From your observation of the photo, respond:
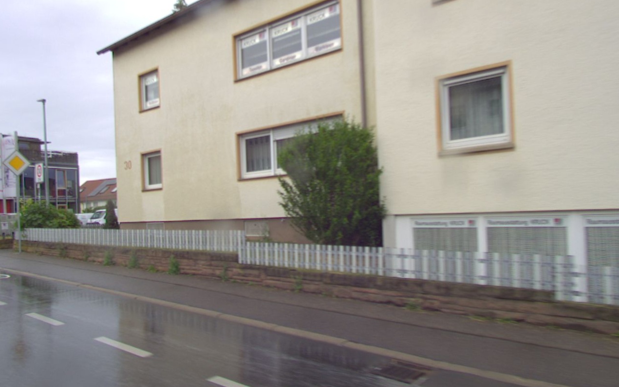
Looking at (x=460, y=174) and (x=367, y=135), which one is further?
(x=367, y=135)

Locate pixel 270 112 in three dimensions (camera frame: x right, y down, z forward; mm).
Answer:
(-1072, -2128, 13216)

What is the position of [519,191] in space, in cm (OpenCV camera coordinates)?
(350, -3, 845)

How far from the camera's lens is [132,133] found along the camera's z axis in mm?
17536

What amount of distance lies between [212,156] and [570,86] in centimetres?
973

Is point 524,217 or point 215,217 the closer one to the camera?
point 524,217

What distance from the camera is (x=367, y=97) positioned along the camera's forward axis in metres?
11.4

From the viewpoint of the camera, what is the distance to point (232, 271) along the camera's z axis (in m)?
8.68

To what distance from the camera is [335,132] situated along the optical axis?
10676 millimetres

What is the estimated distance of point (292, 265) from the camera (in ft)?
26.2

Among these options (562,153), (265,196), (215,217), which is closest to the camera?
(562,153)

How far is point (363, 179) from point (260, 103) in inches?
190

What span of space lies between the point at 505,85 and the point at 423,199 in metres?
2.39

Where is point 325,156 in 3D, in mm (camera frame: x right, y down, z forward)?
(331, -802, 10881)

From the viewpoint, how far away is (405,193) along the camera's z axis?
9.72m

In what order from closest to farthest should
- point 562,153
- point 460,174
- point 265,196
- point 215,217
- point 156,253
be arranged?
point 562,153
point 460,174
point 156,253
point 265,196
point 215,217

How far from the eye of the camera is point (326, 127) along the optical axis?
422 inches

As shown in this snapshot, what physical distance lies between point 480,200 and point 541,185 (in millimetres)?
1010

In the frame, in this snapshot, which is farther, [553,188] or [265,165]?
[265,165]

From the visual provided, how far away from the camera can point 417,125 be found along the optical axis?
9.57 m

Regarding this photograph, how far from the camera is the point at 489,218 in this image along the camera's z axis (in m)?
8.87

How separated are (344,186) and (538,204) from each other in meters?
3.60

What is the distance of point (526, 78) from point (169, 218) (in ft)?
38.4
